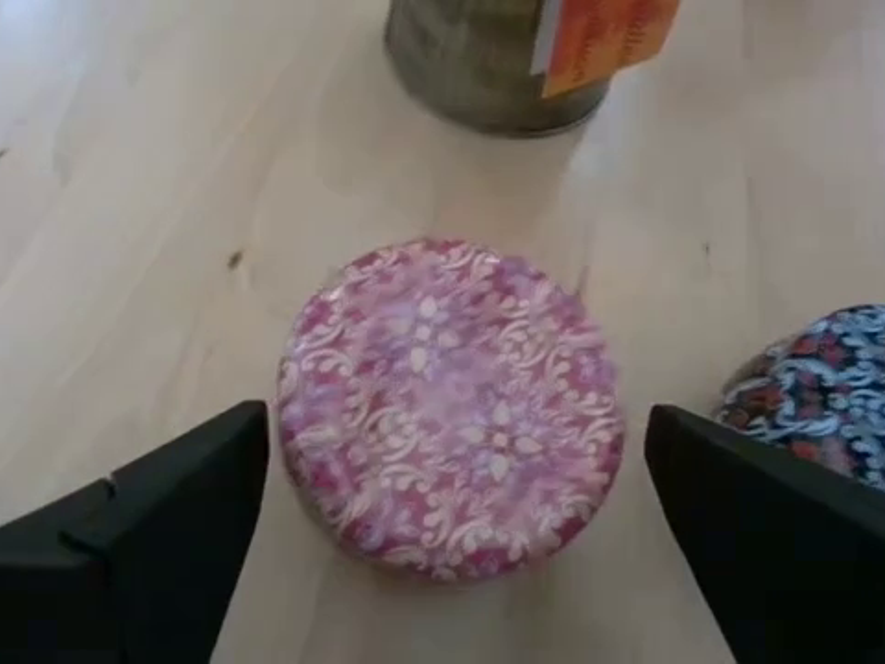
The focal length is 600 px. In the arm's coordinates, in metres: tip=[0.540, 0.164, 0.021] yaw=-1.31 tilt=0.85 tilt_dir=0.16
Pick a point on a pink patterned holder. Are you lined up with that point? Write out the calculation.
Pink patterned holder: at (448, 399)
Where the gripper would land if lowered vertically: (467, 434)
Gap right in the image ≈ -0.004 m
Gap up in the image ≈ 0.003 m
Image right, in the arm's axes = (cos(yaw), sin(yaw)) = (cos(-1.31), sin(-1.31)) = (0.258, -0.966)
Image up, in the arm's axes = (-sin(yaw), cos(yaw)) = (0.966, 0.258)
Move = gap right * image right + gap up * image up = -0.004 * (0.258, -0.966) + 0.003 * (0.966, 0.258) = (0.002, 0.005) m
New position = tip + move = (0.540, 0.164) + (0.002, 0.005) = (0.542, 0.169) m
Distance to move = sqrt(0.002^2 + 0.005^2) = 0.005 m
Lined up (within 0.02 m)? 0.005 < 0.02, so yes
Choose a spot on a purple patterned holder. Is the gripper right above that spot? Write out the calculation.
Purple patterned holder: at (873, 399)
Where the gripper would land if lowered vertically: (467, 434)
Gap right in the image ≈ 0.075 m
Gap up in the image ≈ 0.007 m
Image right, in the arm's axes = (cos(yaw), sin(yaw)) = (cos(-1.31), sin(-1.31)) = (0.258, -0.966)
Image up, in the arm's axes = (-sin(yaw), cos(yaw)) = (0.966, 0.258)
Move = gap right * image right + gap up * image up = 0.075 * (0.258, -0.966) + 0.007 * (0.966, 0.258) = (0.026, -0.071) m
New position = tip + move = (0.540, 0.164) + (0.026, -0.071) = (0.566, 0.093) m
Distance to move = sqrt(0.026^2 + (-0.071)^2) = 0.076 m
Lined up (within 0.02 m)? 0.076 >= 0.02, so no
